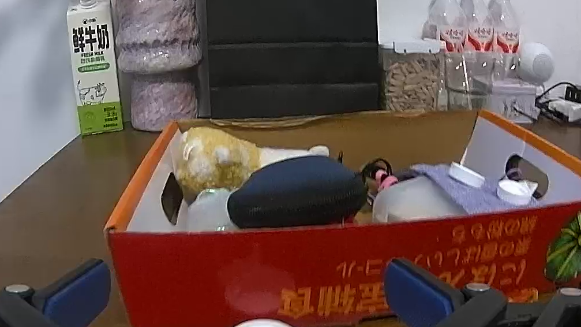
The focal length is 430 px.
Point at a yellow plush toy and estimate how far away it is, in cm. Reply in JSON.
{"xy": [216, 154], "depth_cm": 31.8}
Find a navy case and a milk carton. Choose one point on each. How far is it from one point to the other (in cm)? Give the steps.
Navy case: at (296, 200), depth ≈ 21.0 cm
Milk carton: at (93, 60), depth ≈ 64.6 cm
Offset in the image plane ≈ 32.1 cm
Depth offset = 64.6 - 21.0 = 43.6 cm
Distance = √(offset in the image plane² + depth offset²) = √(32.1² + 43.6²) = 54.1 cm
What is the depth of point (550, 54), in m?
0.660
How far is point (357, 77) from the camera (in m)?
0.632
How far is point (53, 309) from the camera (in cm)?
10.2
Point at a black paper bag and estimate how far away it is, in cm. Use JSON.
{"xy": [291, 15], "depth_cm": 61.2}
